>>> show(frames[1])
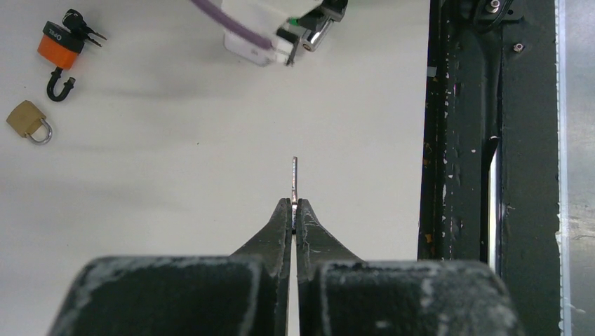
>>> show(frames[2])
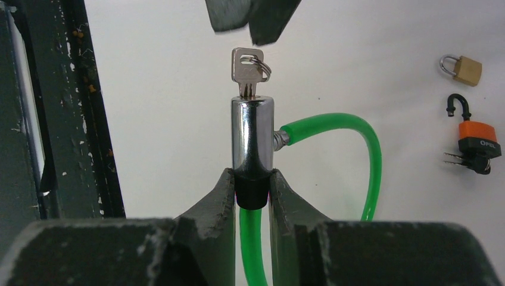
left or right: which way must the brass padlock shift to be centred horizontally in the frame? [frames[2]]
left
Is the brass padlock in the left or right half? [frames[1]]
left
